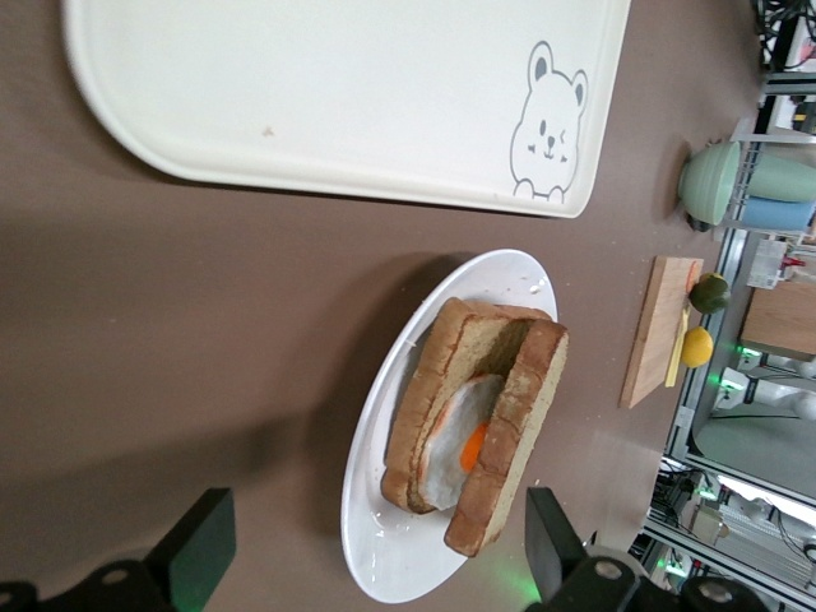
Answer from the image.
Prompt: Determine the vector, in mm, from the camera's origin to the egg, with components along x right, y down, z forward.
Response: (22, 86, 294)

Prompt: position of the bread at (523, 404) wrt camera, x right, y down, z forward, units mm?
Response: (60, 50, 264)

